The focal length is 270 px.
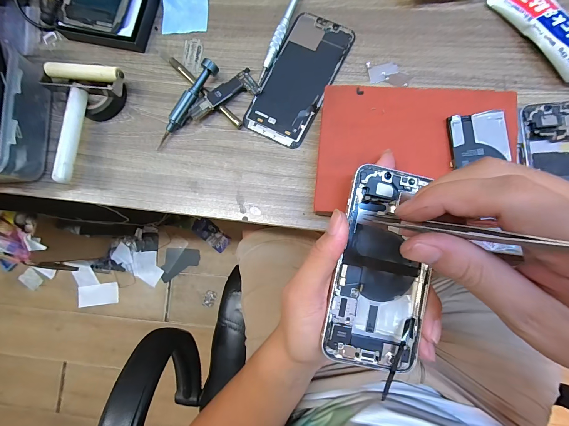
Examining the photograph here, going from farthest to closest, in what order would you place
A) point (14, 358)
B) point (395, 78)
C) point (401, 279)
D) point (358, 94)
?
point (14, 358)
point (395, 78)
point (358, 94)
point (401, 279)

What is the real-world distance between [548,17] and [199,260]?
3.384 feet

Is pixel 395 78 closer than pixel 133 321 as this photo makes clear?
Yes

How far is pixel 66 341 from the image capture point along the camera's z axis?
1024 millimetres

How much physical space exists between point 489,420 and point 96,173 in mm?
555

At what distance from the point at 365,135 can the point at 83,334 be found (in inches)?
50.28

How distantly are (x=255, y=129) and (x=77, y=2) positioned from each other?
24.5cm

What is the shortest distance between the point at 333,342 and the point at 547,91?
12.26 inches

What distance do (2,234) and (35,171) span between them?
0.641 meters

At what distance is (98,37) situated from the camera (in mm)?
298

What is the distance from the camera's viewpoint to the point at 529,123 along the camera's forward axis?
25.1cm

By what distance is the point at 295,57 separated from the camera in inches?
11.38

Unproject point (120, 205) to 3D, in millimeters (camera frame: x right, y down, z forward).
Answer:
(-178, -8, 291)

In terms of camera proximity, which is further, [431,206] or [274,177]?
[274,177]

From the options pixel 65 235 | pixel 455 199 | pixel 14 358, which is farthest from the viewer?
pixel 14 358

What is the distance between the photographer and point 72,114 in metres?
0.272

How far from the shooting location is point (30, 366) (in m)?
1.023

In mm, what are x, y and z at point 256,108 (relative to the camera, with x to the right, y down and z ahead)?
(-30, -111, 286)

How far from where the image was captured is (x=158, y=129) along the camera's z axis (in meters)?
0.295

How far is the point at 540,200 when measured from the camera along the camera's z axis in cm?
11.2

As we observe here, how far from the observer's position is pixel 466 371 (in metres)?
0.375

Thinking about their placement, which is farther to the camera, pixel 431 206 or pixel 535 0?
pixel 535 0

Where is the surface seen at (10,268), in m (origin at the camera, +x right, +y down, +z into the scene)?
(-1.078, 0.220, 1.056)
